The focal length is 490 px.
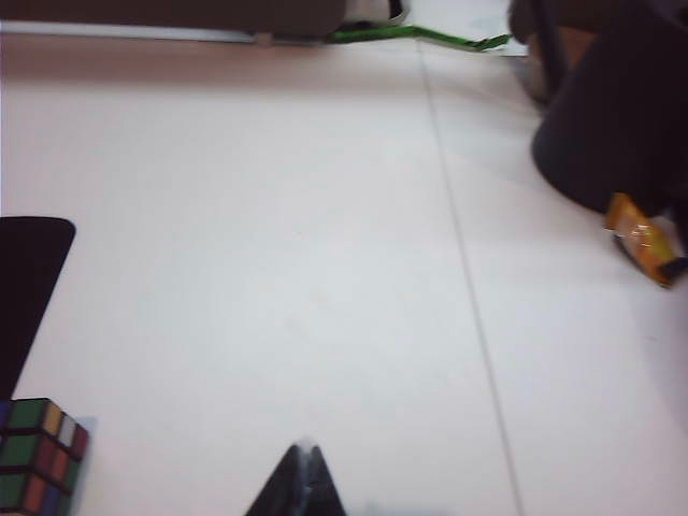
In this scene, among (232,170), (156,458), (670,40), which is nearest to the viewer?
(156,458)

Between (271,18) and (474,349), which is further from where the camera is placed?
(271,18)

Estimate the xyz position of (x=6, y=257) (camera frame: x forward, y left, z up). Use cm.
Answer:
(39.7, 27.8, -0.1)

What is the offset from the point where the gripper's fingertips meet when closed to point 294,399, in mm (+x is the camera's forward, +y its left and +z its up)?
(245, 30, -62)

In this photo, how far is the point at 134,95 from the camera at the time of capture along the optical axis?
546 mm

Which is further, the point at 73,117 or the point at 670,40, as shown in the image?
the point at 73,117

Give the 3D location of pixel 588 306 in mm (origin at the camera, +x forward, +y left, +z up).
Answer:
(404, -196, -41)

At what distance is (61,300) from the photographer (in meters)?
0.38

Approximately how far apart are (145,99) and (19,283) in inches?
10.00

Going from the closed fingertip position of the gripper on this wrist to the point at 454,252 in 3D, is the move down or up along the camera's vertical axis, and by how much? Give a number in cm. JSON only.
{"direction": "up", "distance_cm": 4.1}

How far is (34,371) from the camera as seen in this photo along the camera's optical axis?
0.34m

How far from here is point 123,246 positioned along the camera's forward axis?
41.3 cm

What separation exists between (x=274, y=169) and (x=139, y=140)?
0.470ft

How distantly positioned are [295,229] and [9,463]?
0.855ft

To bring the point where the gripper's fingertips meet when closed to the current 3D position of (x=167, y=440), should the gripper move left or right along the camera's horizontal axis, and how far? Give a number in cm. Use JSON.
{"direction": "left", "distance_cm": 11.0}

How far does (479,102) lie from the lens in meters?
0.58

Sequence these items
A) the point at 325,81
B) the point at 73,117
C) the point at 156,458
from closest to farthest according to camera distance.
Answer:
the point at 156,458, the point at 73,117, the point at 325,81

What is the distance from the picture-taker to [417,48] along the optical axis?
2.124 feet

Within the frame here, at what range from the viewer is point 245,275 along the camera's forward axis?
0.40 meters

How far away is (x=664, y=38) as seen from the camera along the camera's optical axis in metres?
0.37

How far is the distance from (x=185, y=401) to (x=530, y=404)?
0.24 m

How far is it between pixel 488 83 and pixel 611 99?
20.7 centimetres

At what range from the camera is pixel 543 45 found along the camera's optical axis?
0.51 meters

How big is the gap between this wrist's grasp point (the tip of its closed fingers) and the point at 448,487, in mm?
252

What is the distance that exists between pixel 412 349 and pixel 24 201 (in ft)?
1.20

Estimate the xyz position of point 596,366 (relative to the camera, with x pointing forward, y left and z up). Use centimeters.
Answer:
(37.1, -18.5, -8.3)

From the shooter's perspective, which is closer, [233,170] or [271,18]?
[233,170]
